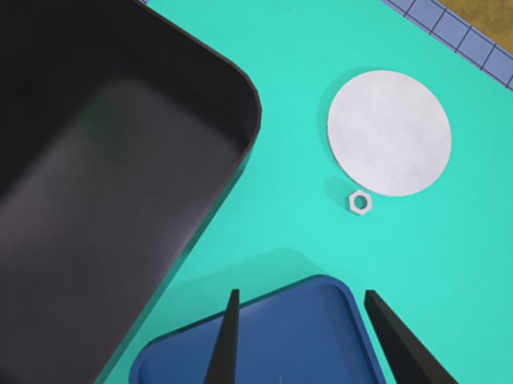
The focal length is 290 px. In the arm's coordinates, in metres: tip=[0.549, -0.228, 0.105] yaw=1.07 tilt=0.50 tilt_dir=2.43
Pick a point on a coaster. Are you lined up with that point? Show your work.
Coaster: pixel (388, 134)
Going straight down, the gripper lands at: (274, 276)
Error right in the image ≈ 0.088 m
Error up in the image ≈ 0.106 m
Image right, in the arm's axes = (cos(yaw), sin(yaw)) = (cos(1.07), sin(1.07)) = (0.480, 0.877)
Image up, in the arm's axes = (-sin(yaw), cos(yaw)) = (-0.877, 0.480)
Move = error right × image right + error up × image up = 0.088 × (0.480, 0.877) + 0.106 × (-0.877, 0.480) = (-0.051, 0.128) m
Goal = tip + move = (0.549, -0.228) + (-0.051, 0.128) = (0.498, -0.100) m
Distance to move = √((-0.051)² + 0.128²) = 0.138 m
Lined up (within 0.02 m)? 0.138 ≥ 0.02, so no
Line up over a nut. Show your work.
Nut: pixel (364, 200)
Going straight down, the gripper lands at: (274, 276)
Error right in the image ≈ 0.065 m
Error up in the image ≈ 0.054 m
Image right, in the arm's axes = (cos(yaw), sin(yaw)) = (cos(1.07), sin(1.07)) = (0.480, 0.877)
Image up, in the arm's axes = (-sin(yaw), cos(yaw)) = (-0.877, 0.480)
Move = error right × image right + error up × image up = 0.065 × (0.480, 0.877) + 0.054 × (-0.877, 0.480) = (-0.016, 0.083) m
Goal = tip + move = (0.549, -0.228) + (-0.016, 0.083) = (0.533, -0.145) m
Distance to move = √((-0.016)² + 0.083²) = 0.085 m
Lined up before moving (within 0.02 m)? 0.085 ≥ 0.02, so no
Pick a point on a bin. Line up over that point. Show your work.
Bin: pixel (105, 174)
Going straight down, the gripper lands at: (274, 276)
Error right in the image ≈ -0.115 m
Error up in the image ≈ 0.067 m
Image right, in the arm's axes = (cos(yaw), sin(yaw)) = (cos(1.07), sin(1.07)) = (0.480, 0.877)
Image up, in the arm's axes = (-sin(yaw), cos(yaw)) = (-0.877, 0.480)
Move = error right × image right + error up × image up = -0.115 × (0.480, 0.877) + 0.067 × (-0.877, 0.480) = (-0.114, -0.069) m
Goal = tip + move = (0.549, -0.228) + (-0.114, -0.069) = (0.435, -0.297) m
Distance to move = √((-0.114)² + (-0.069)²) = 0.133 m
Lined up before moving (within 0.02 m)? 0.133 ≥ 0.02, so no
